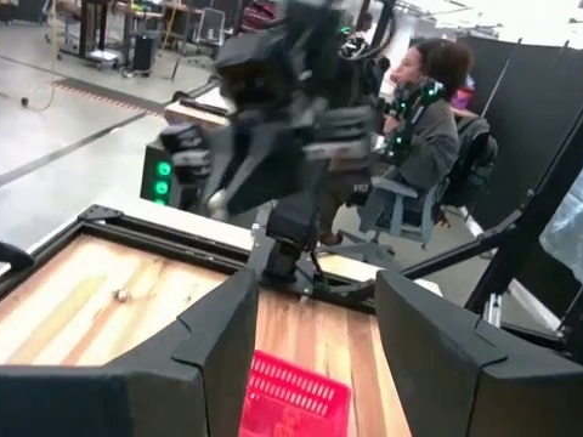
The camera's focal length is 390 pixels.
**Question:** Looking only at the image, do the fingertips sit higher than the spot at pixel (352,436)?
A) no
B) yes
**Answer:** B

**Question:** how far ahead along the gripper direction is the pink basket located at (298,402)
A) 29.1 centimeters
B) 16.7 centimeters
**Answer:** A

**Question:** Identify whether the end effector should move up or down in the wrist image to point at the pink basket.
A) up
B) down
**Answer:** B

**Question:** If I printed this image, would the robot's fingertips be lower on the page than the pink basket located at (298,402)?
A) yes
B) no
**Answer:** B

